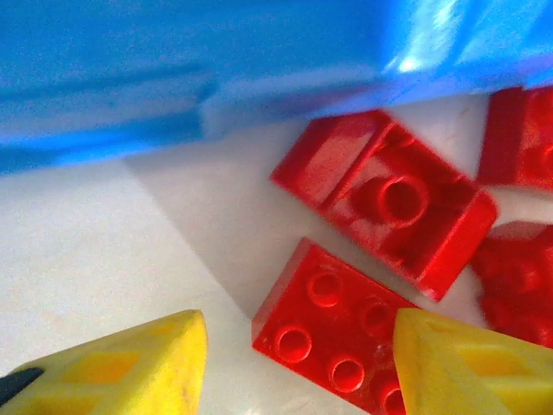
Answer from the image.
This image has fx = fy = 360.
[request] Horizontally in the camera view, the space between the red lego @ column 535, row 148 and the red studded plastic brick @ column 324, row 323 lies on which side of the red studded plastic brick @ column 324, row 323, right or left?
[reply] right
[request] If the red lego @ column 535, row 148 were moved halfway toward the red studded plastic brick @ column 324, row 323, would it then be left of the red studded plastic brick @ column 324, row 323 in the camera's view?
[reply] no
